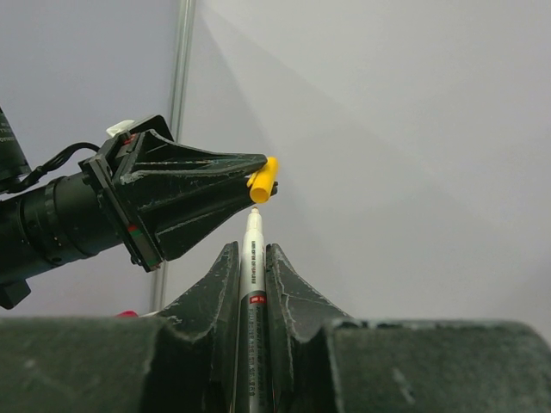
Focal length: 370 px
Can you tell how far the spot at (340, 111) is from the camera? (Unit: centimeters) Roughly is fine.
83 cm.

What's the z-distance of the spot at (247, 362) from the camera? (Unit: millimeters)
100 mm.

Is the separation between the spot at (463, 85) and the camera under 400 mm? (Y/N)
N.

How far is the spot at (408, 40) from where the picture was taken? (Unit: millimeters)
766 mm.

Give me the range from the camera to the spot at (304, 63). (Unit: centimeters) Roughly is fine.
87 cm.

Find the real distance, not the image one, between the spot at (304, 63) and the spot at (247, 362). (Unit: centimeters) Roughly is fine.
86 cm.

